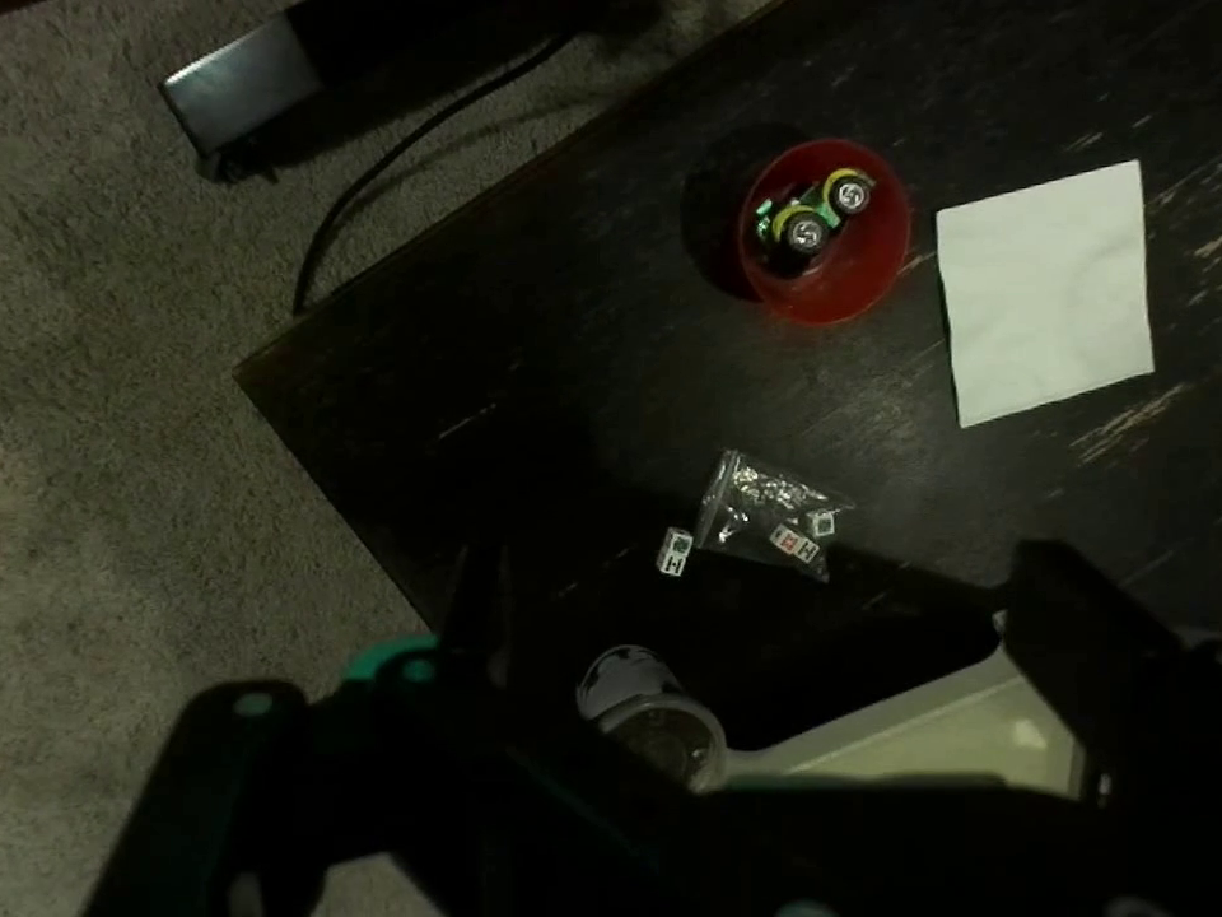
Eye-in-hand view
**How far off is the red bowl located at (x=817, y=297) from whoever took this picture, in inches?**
about 26.3 in

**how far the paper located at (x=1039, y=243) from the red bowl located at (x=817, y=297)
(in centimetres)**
about 17.5 cm

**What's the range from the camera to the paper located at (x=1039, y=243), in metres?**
about 0.690 m

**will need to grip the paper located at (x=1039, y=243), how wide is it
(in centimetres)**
about 15.8 cm

